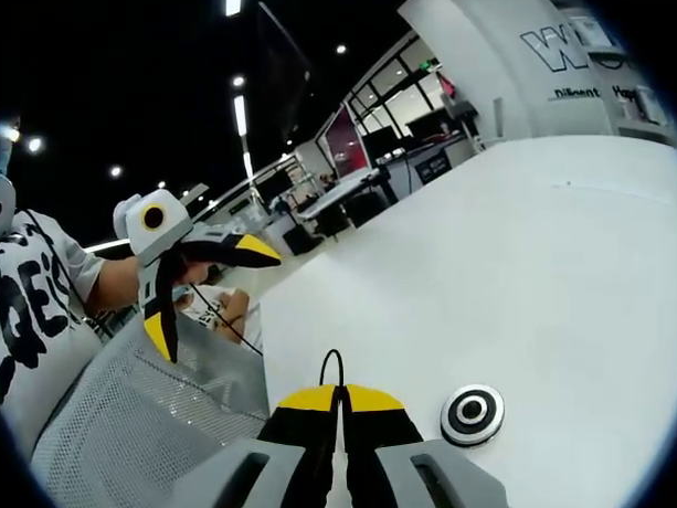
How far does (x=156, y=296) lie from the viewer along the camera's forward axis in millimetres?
157

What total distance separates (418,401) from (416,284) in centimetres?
16.2

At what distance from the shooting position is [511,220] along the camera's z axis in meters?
0.283

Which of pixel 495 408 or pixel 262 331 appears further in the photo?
pixel 262 331

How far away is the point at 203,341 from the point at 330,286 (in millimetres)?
234

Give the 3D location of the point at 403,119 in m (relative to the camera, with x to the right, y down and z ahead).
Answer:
(1.050, -2.212, 3.267)

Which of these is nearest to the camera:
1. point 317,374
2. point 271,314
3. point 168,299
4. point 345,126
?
point 168,299

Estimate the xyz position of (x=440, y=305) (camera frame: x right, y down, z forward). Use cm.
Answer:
(10.9, 5.4, 22.9)

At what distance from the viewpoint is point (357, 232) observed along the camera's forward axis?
2.065 feet

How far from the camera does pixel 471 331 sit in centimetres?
17.6

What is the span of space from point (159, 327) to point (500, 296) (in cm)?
30.5

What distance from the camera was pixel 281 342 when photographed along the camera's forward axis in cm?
32.5

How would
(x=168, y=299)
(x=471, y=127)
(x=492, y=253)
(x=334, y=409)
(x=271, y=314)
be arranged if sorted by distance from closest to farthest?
(x=334, y=409)
(x=168, y=299)
(x=492, y=253)
(x=271, y=314)
(x=471, y=127)

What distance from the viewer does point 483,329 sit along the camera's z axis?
0.557 feet

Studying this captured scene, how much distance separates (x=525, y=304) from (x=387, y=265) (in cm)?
23.2

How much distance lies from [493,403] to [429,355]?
87 millimetres

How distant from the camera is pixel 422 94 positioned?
2.655m

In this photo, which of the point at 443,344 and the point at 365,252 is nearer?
the point at 443,344

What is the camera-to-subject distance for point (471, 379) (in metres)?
0.137

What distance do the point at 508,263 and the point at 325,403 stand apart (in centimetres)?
24.9

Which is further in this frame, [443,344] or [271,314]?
[271,314]

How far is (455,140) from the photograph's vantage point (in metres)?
1.805

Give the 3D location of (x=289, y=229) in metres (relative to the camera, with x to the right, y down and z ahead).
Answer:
(-0.714, -0.368, 3.378)
